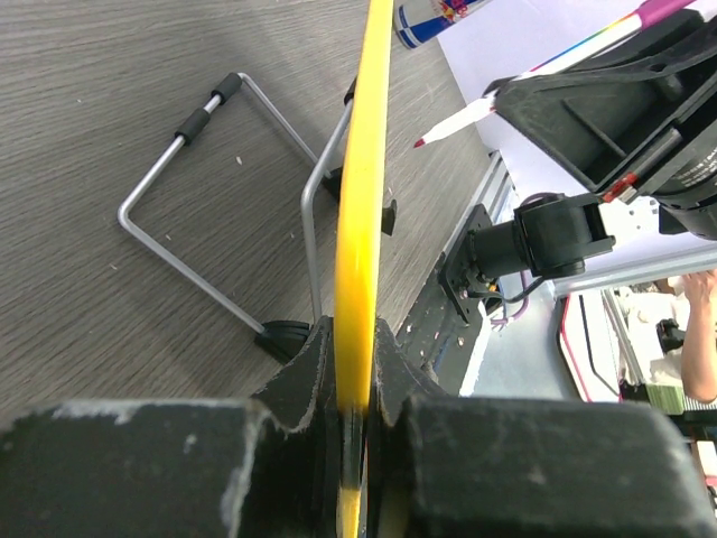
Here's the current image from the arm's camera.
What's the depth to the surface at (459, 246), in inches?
approximately 21 inches
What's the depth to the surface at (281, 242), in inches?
approximately 12 inches
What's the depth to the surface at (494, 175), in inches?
approximately 29 inches
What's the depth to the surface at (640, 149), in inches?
approximately 9 inches
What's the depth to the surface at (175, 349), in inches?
approximately 9 inches
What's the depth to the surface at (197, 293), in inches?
approximately 9 inches
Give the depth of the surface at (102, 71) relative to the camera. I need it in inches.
approximately 9 inches
